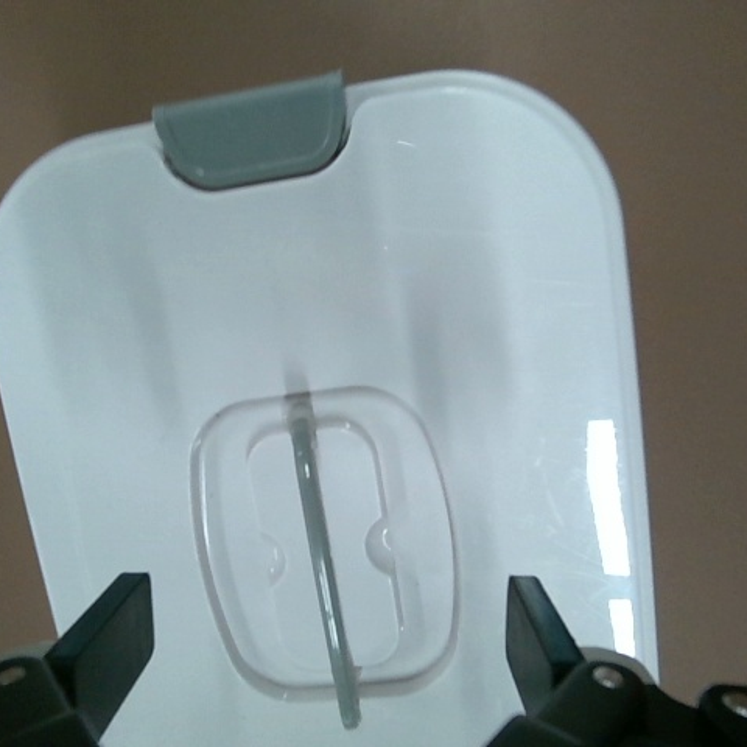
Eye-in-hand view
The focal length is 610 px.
The side offset from the fingertips to the grey clip at (251, 129) works out to 1 inch left.
According to the wrist camera, the grey clip at (251, 129) sits relative to the claw's center line at 6 inches up.
